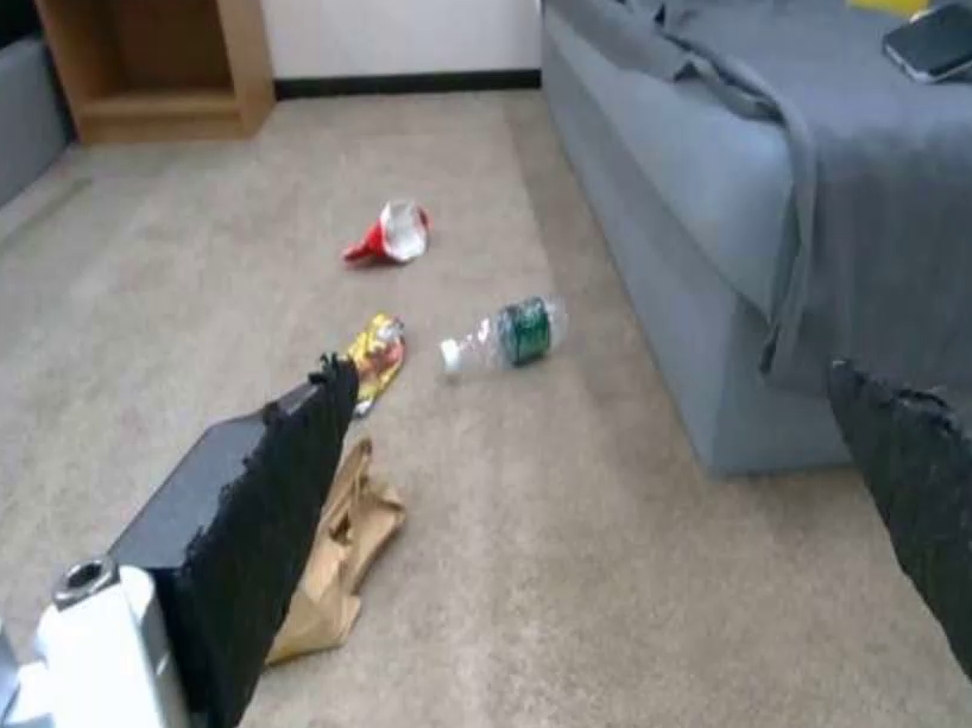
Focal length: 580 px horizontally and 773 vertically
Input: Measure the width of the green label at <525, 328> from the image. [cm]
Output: Approx. 6.8 centimetres
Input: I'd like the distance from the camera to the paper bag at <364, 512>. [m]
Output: Approx. 0.572 metres
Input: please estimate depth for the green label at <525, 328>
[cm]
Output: Approx. 77.8 centimetres
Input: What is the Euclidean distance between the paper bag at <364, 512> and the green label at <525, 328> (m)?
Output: Approx. 0.297 metres
